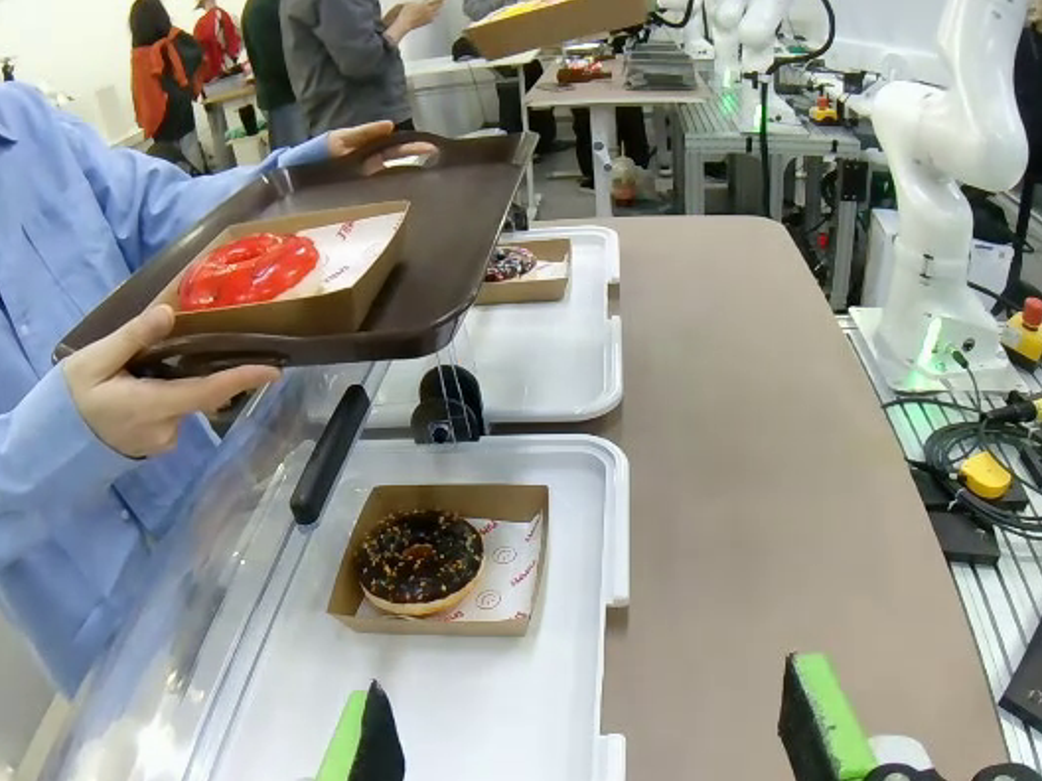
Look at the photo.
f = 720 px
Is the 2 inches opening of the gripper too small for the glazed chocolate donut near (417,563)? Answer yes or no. yes
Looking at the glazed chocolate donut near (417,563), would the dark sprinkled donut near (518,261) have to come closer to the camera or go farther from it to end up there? closer
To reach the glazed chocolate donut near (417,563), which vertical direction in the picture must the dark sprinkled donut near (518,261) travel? down
